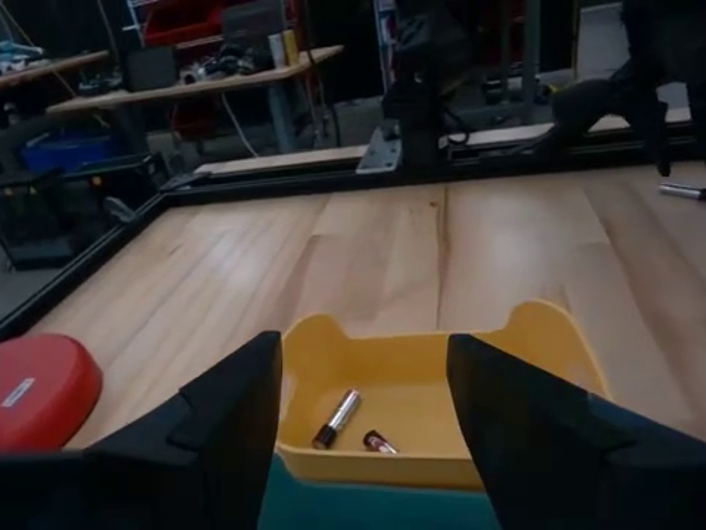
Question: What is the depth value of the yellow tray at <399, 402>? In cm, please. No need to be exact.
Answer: It's 29 cm away.

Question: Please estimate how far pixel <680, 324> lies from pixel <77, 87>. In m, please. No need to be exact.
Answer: Estimated: 3.77 m.

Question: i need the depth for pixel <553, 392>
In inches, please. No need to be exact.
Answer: Maybe 3 in.

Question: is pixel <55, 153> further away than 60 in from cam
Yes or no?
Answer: Yes.

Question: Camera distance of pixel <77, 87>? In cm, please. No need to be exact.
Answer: Maybe 316 cm.

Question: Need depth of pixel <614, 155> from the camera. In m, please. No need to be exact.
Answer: 0.53 m or so.

